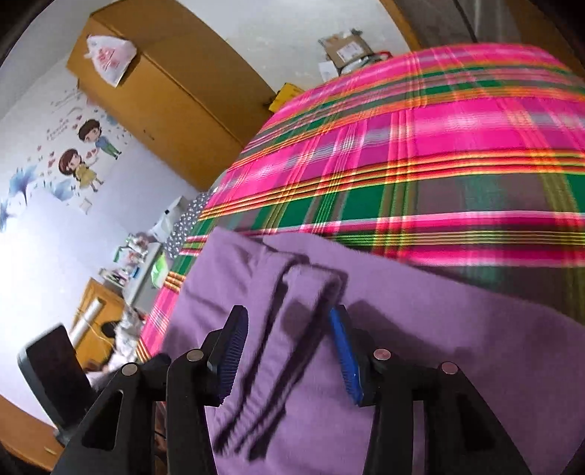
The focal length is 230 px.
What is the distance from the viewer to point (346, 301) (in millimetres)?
131

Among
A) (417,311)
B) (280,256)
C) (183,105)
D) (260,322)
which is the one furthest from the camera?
(183,105)

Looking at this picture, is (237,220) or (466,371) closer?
(466,371)

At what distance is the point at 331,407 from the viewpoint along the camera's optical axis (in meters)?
0.097

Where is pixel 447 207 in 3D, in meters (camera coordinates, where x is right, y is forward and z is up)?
(0.107, 0.133, 0.022)

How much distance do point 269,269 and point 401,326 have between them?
97mm

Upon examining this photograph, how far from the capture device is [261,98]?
1299mm

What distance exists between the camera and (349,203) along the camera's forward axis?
197mm

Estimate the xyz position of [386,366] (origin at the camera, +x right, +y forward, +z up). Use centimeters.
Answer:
(3.4, 6.8, -4.5)

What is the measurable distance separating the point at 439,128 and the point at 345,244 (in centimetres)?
15.6

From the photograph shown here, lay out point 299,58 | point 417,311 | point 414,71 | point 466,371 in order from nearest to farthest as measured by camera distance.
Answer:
point 466,371, point 417,311, point 414,71, point 299,58

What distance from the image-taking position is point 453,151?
15.2 cm

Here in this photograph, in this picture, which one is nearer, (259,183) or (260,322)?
(260,322)

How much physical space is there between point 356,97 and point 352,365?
1.304ft

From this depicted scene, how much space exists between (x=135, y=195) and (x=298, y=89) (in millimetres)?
1384

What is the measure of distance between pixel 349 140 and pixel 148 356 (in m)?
0.426

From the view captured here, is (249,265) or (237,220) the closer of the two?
(249,265)

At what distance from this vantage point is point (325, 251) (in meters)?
0.158

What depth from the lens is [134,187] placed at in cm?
141.9

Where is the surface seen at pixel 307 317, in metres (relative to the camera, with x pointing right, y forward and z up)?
(0.009, 0.129, -0.047)

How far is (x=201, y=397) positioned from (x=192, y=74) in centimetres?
138.2

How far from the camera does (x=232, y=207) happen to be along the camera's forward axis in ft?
1.182

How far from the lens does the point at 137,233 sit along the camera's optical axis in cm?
142.7
